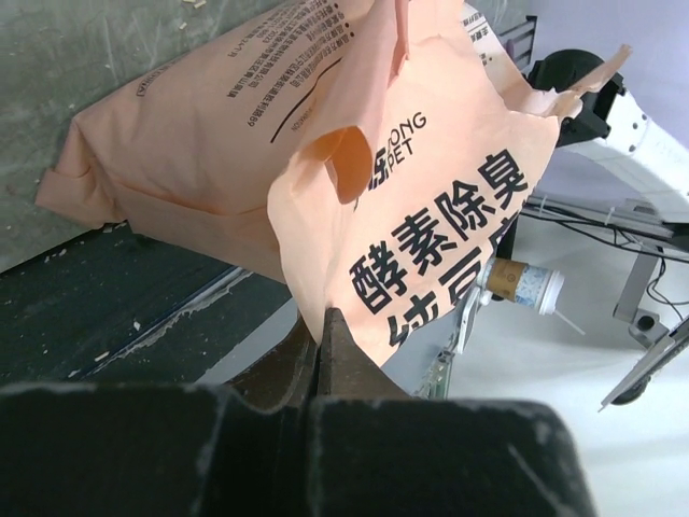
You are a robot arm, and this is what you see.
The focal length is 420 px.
> I'd like to know the distance between the paper cup at <522, 283> and pixel <342, 481>. [meters]
~0.829 meters
> Estimate the real-world distance between pixel <75, 171> and pixel <536, 172>. [meters]
~0.200 meters
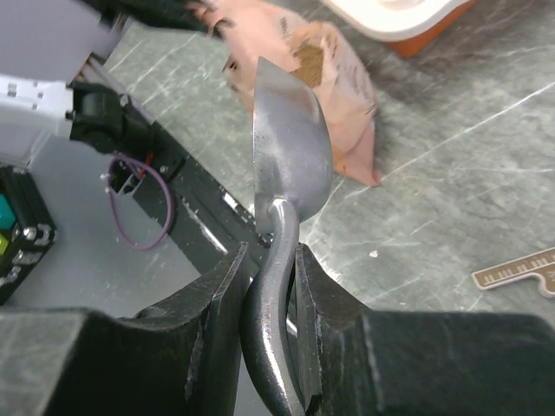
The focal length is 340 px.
> I'd like to know the distance between the small ruler-like tag at <520, 269> and pixel <181, 216>. [meters]
~0.457 meters
> Estimate the real-world distance between pixel <415, 138> and pixel <323, 243>. [meters]
~0.177 meters
